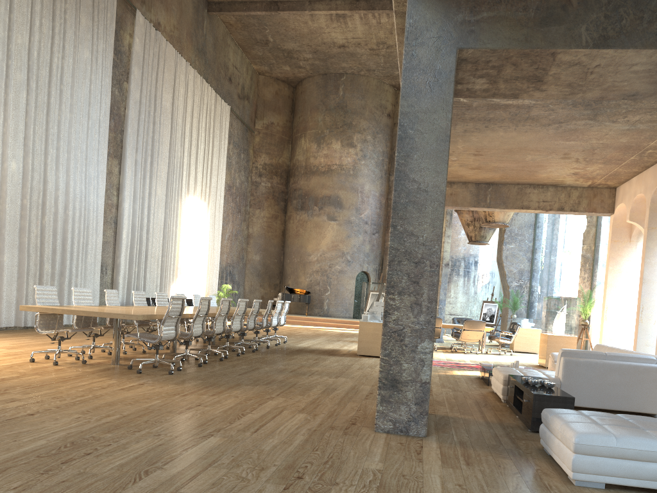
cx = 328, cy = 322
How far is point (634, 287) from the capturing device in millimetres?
24045

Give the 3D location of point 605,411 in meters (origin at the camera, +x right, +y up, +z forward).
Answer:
(3.40, -1.08, 6.90)

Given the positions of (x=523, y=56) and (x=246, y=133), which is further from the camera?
(x=246, y=133)

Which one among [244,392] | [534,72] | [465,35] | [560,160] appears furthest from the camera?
[560,160]

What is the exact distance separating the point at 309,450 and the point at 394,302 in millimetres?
1491

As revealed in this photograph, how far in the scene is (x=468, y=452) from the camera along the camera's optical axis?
14.4 feet

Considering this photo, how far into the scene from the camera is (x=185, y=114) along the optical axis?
62.2 feet

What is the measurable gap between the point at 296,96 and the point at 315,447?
1036 inches

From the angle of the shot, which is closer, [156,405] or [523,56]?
[523,56]

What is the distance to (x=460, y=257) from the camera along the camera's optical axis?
996 inches

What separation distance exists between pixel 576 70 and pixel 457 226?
20763 millimetres

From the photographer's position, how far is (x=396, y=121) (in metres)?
27.5

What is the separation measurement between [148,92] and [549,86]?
46.2 feet

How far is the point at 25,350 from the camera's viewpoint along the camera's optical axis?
8.63 meters

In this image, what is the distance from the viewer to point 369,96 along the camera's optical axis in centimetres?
2613

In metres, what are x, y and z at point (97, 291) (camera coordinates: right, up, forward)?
(-6.01, 0.81, 14.65)

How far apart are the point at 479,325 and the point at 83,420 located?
11.4m

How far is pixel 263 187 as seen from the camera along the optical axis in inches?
1071

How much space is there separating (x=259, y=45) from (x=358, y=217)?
841 cm

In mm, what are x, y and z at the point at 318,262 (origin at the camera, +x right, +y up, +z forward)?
(-464, 2797, 26332)

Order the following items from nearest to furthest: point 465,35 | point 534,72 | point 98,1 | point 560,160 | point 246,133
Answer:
point 465,35 < point 534,72 < point 560,160 < point 98,1 < point 246,133

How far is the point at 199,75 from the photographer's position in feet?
65.1

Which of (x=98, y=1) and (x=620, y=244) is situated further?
(x=98, y=1)
